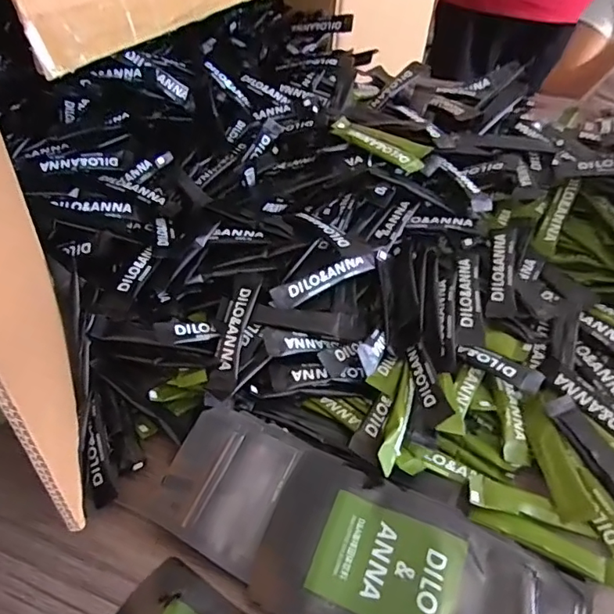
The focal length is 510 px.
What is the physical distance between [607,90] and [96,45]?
1272mm

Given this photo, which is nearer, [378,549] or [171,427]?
[378,549]

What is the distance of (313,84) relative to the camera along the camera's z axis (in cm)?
73.8

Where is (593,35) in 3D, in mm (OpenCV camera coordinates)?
(617, -583, 1262)

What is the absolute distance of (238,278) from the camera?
1.573 feet

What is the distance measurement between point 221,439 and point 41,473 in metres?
0.144

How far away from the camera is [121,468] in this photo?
0.390 metres

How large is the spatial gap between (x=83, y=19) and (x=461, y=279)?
0.374 m

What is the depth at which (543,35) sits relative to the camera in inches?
67.21

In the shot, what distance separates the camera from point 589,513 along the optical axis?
0.390m

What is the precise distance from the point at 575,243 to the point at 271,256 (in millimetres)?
319

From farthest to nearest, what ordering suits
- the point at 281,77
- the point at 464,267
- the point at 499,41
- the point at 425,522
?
the point at 499,41 > the point at 281,77 > the point at 464,267 > the point at 425,522

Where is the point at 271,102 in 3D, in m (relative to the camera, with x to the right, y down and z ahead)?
(-0.053, -0.267, 0.708)

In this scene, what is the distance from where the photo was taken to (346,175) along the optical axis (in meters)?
0.566

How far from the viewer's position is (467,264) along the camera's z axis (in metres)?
0.519

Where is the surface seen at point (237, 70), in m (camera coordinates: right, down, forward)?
(-0.099, -0.316, 0.723)

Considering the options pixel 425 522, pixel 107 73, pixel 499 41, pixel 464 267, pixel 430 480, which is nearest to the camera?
pixel 425 522

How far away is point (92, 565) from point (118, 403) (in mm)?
129

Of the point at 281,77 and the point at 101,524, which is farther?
the point at 281,77

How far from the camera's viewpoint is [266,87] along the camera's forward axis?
720mm

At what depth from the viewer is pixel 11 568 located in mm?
323

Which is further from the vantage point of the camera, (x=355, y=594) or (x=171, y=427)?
(x=171, y=427)

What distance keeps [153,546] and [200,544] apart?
40mm
